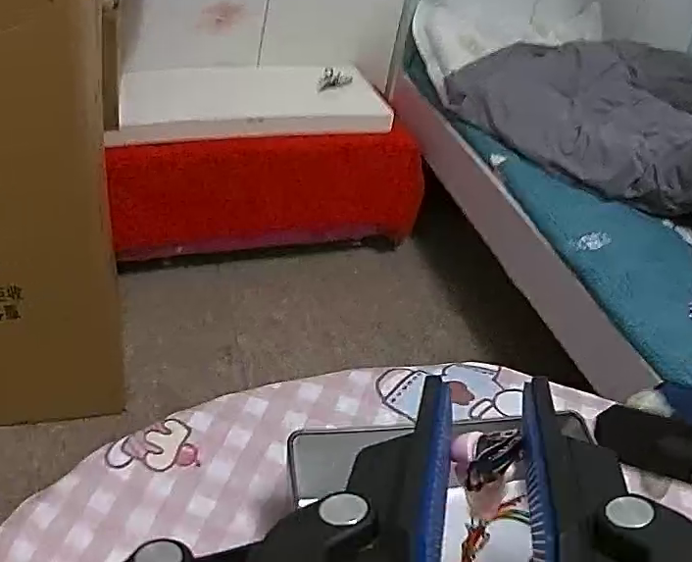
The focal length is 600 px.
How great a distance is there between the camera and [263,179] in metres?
1.328

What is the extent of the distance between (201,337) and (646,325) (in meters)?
0.917

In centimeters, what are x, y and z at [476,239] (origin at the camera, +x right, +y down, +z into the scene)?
(37.9, -12.0, 172.9)

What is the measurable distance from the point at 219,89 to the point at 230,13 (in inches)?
8.38

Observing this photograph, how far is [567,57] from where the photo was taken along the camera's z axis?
4.593 feet

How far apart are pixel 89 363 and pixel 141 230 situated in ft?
1.210

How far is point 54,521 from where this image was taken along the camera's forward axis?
0.885ft

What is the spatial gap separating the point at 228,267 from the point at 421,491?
144.9 centimetres

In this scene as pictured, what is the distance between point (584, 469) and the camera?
0.088 metres

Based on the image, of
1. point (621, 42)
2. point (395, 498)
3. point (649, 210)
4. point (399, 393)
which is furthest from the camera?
point (621, 42)

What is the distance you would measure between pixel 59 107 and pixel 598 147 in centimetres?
101.2

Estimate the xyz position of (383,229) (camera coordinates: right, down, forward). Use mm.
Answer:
(96, -131, 1556)

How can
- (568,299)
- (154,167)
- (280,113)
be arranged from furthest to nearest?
1. (280,113)
2. (154,167)
3. (568,299)

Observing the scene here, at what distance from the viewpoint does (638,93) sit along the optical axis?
1.301m

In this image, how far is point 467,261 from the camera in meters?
1.649

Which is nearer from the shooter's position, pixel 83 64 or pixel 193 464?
pixel 193 464

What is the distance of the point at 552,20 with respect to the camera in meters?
1.641

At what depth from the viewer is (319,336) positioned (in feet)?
4.503

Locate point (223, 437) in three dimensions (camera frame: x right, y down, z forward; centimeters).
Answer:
(-7.0, 8.6, 32.6)

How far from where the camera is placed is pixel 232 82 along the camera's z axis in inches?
55.54

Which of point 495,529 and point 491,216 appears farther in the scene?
point 491,216

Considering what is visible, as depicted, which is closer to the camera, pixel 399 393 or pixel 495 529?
pixel 495 529

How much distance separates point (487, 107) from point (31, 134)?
951 millimetres
